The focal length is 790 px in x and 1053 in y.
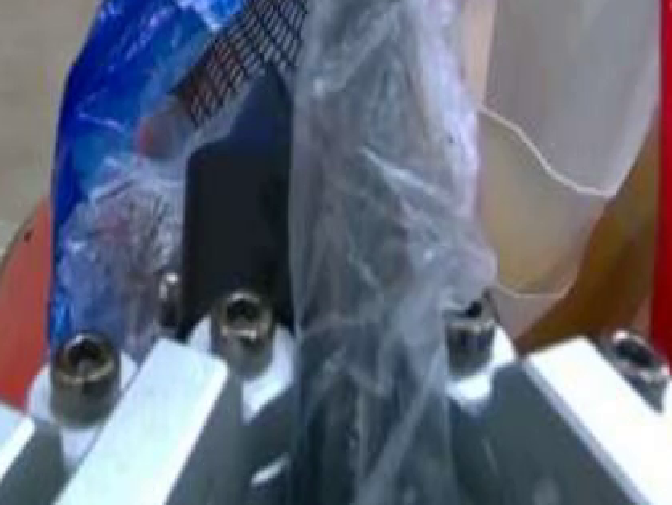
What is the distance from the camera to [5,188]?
0.55 metres

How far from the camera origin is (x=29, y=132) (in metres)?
0.58

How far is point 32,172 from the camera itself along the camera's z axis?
569 millimetres

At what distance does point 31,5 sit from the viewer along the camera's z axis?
63.1 centimetres

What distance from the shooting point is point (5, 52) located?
1.969ft
